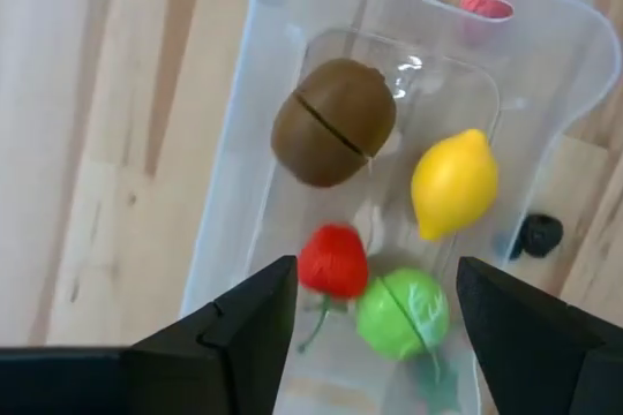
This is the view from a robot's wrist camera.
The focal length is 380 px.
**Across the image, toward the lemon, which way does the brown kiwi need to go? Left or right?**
Right

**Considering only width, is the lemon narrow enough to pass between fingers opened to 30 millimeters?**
No

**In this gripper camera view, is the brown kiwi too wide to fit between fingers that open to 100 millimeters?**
No

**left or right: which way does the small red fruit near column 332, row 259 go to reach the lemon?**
Right

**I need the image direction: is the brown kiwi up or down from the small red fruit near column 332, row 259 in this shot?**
Up

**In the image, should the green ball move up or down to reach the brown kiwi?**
Up

